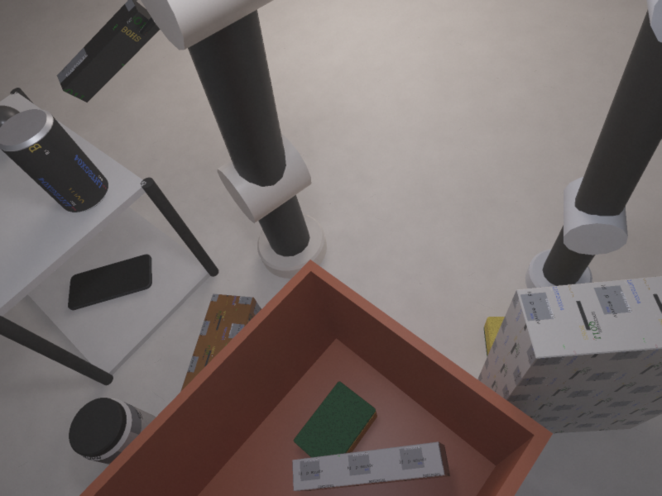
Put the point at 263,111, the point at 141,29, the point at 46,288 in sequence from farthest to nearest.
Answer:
the point at 46,288
the point at 141,29
the point at 263,111

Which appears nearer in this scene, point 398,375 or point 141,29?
point 398,375

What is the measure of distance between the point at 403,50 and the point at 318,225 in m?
0.55

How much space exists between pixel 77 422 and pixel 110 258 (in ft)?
1.16

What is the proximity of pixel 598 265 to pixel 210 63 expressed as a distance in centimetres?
64.2

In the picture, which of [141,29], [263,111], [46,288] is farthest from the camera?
[46,288]

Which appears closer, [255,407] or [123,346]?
[255,407]

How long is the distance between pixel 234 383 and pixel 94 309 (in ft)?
1.33

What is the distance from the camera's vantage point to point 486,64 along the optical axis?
3.284 ft

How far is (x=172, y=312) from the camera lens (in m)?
0.77

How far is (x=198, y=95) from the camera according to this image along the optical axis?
109.5cm

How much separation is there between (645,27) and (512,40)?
2.486 feet

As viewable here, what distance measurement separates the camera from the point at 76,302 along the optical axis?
79.6cm

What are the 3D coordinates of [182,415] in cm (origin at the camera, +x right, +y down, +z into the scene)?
(-15.7, 17.7, 47.5)

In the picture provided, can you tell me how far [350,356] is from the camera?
687mm

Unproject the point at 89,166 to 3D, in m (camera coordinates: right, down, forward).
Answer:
(-0.304, -0.103, 0.568)

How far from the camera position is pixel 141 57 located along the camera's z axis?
1.22 meters

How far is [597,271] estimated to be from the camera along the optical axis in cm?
70.5

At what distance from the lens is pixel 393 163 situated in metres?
0.89

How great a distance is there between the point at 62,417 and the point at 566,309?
2.415ft

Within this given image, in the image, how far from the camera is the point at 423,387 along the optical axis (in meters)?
0.55

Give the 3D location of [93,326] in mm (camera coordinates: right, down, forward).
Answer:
(-408, 135, 775)

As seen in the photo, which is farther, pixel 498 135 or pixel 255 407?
pixel 498 135
